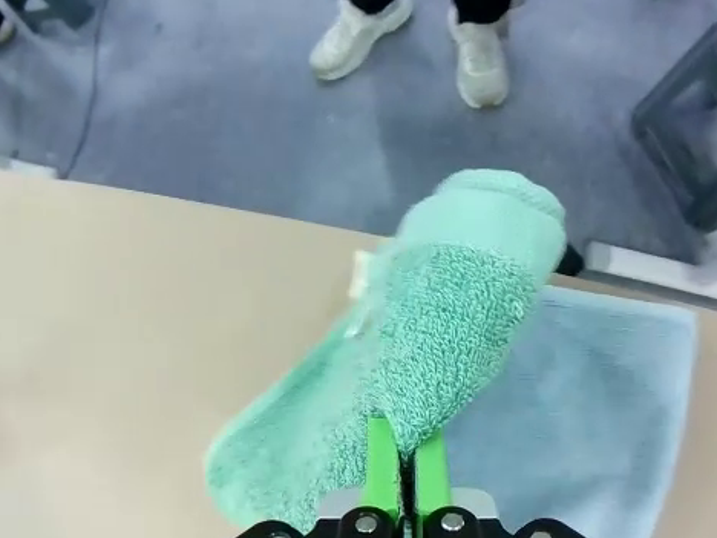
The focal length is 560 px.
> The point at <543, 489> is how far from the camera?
10.2 inches
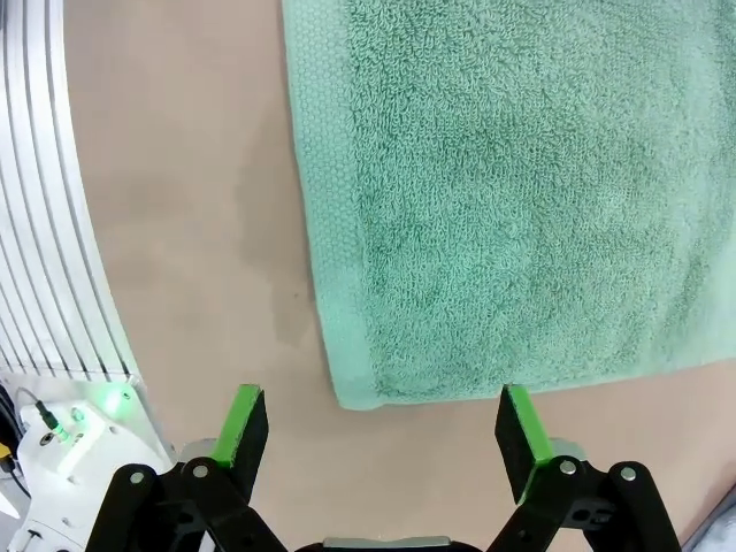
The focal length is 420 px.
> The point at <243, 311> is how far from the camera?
6.2 inches
